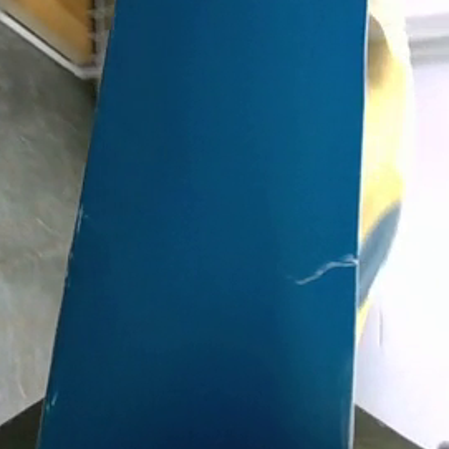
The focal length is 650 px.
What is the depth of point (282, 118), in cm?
8.1
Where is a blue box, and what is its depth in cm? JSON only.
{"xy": [196, 434], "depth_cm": 6.9}
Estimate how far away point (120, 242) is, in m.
0.08
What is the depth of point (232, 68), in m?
0.08
